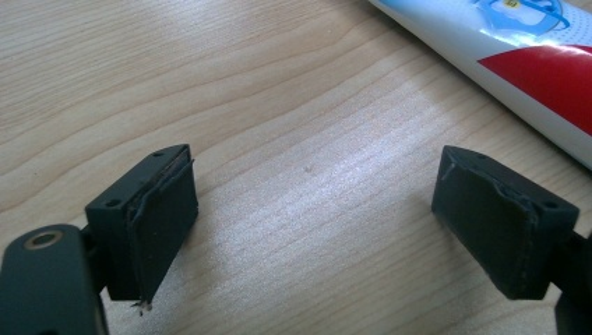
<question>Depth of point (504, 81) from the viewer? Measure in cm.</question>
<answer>10.9 cm</answer>
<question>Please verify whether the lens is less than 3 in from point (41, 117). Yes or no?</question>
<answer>no</answer>
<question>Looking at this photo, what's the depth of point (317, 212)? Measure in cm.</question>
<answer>10.4 cm</answer>
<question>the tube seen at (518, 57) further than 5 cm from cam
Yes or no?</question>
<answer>yes</answer>
